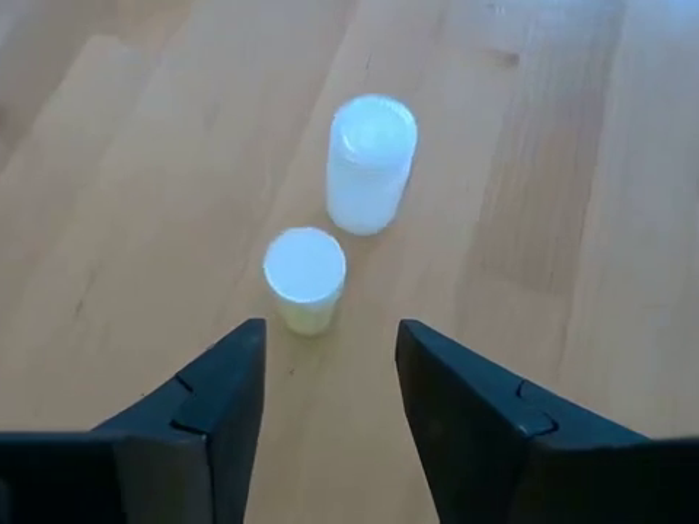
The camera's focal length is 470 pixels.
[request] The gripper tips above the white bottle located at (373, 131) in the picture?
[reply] no
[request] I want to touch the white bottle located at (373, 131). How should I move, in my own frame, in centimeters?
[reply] 2.0 right, 4.3 up, 7.9 forward
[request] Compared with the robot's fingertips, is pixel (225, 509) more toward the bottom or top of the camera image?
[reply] bottom
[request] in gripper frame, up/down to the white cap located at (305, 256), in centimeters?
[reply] 0.6 up
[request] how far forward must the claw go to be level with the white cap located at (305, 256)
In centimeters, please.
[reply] 5.0
